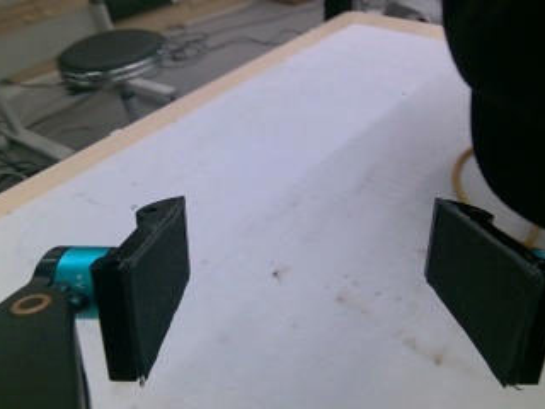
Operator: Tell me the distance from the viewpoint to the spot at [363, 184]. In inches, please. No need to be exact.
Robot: About 13 in.
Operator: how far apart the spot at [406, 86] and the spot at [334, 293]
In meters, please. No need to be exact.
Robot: About 0.32 m.
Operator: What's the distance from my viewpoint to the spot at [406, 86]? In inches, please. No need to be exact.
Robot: About 18 in.
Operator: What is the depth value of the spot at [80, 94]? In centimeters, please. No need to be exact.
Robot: About 191 cm.
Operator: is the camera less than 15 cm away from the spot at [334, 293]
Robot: No.
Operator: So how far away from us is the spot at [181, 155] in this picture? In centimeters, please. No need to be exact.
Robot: About 39 cm.
